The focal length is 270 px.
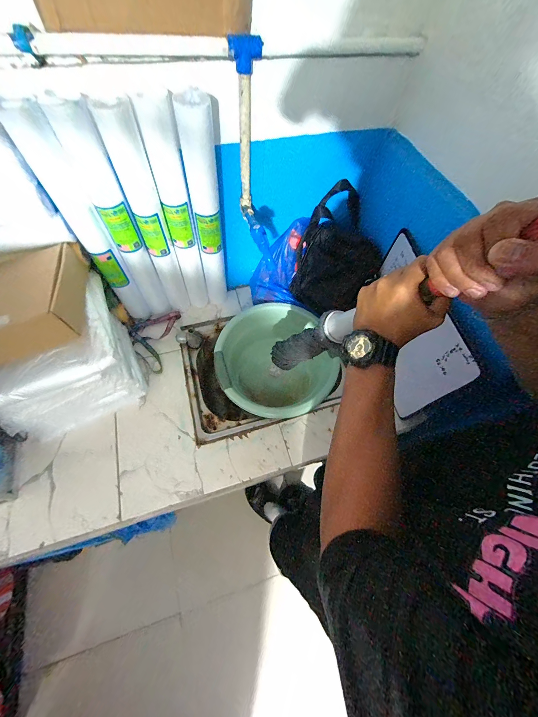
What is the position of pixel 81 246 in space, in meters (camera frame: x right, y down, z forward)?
(-0.410, -0.246, 0.587)

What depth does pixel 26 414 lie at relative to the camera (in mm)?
541

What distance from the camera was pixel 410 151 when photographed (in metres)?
0.596

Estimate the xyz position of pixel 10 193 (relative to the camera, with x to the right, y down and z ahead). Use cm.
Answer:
(-45.7, -29.2, 47.4)

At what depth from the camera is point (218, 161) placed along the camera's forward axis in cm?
58.7

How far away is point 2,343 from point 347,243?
81.2cm

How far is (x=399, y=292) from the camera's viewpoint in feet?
0.994

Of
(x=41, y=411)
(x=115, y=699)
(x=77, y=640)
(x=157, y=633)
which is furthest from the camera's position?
(x=157, y=633)

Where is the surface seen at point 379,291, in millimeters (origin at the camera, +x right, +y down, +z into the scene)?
(131, -79, 318)

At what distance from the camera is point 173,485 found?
62.4 cm

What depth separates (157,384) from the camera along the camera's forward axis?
731 mm

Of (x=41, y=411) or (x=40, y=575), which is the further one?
(x=40, y=575)

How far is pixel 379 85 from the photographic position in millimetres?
569

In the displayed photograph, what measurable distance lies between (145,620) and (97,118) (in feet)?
6.079

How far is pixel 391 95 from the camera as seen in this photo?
594 mm

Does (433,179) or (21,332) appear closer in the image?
(21,332)

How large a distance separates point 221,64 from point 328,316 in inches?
17.85

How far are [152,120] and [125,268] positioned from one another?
1.050 ft

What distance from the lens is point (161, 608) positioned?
132.5cm

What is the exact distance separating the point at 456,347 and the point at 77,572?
5.996 feet

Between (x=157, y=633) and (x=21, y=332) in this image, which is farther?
(x=157, y=633)

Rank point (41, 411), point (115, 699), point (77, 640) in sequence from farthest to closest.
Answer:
point (77, 640), point (115, 699), point (41, 411)

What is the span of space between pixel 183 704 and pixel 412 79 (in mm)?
2117
